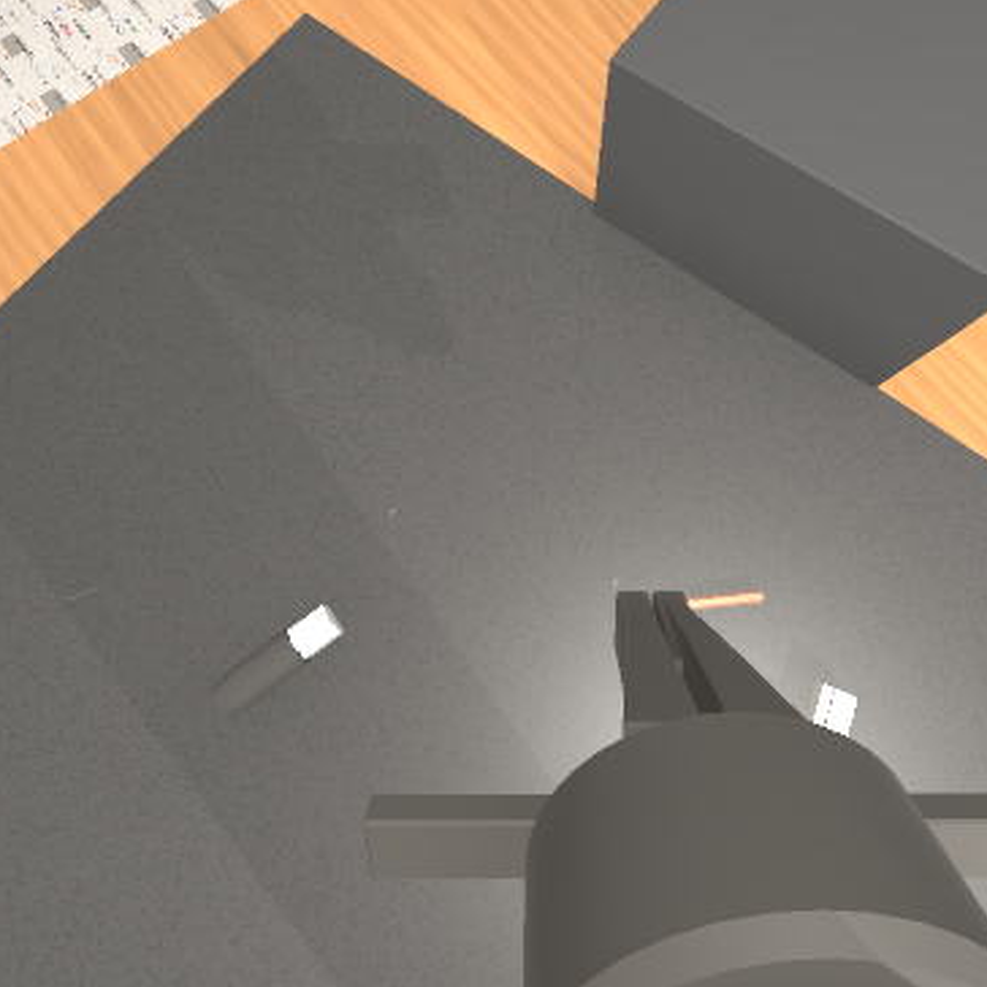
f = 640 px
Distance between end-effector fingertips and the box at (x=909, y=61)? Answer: ~18.6 cm
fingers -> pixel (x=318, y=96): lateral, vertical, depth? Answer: 13.1 cm to the left, then 15.3 cm up, then 19.3 cm forward
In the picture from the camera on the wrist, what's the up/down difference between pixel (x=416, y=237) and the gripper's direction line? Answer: 9.1 cm up
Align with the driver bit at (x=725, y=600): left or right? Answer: right
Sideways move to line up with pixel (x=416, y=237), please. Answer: 8.1 cm to the left
